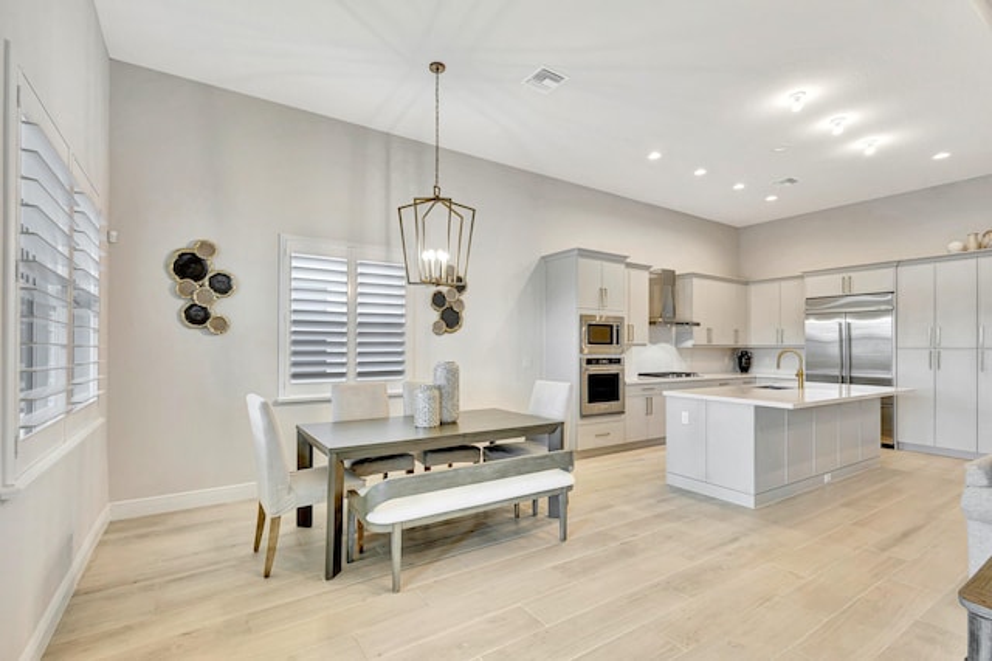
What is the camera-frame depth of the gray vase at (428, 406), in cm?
320.5
